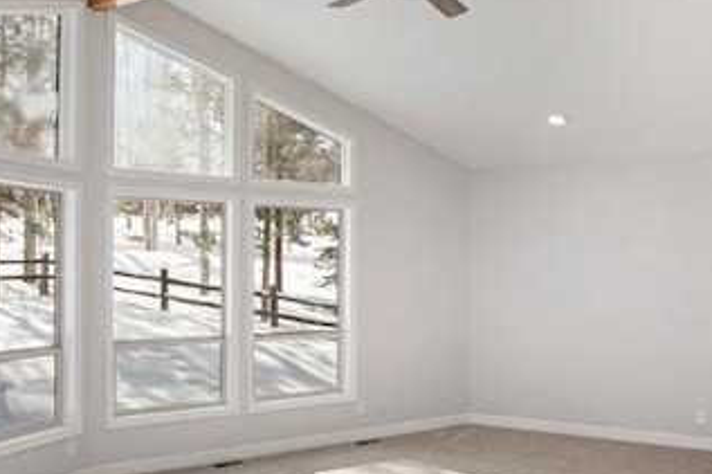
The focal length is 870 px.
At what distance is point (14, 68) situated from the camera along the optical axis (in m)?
5.38

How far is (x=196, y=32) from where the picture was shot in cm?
679

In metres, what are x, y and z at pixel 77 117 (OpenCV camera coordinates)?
(-1.88, -0.80, 5.78)

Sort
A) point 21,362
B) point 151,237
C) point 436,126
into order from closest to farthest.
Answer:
point 21,362
point 151,237
point 436,126

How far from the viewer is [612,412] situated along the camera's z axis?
8.06 meters

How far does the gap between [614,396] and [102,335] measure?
4668 millimetres

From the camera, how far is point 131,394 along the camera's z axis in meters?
6.29

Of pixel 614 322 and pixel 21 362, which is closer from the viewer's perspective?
pixel 21 362

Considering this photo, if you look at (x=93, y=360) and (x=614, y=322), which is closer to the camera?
(x=93, y=360)

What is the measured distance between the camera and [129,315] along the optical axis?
6.31 m

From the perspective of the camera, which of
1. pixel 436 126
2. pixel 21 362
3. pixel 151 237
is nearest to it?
pixel 21 362

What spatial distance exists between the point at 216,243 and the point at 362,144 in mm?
1742

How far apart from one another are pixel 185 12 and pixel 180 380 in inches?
111

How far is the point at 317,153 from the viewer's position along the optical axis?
25.2ft

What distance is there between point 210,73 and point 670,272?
4.28m

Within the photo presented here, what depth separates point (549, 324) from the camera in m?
8.44

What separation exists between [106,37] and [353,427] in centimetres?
391

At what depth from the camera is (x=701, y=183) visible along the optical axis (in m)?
7.76

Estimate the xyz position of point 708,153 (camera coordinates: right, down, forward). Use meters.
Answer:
(2.91, -0.67, 7.74)

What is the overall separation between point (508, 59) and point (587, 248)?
2508mm

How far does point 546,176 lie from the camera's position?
28.1 feet

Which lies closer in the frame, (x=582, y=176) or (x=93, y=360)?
(x=93, y=360)

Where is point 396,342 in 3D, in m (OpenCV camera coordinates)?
(0.36, 0.99, 8.11)
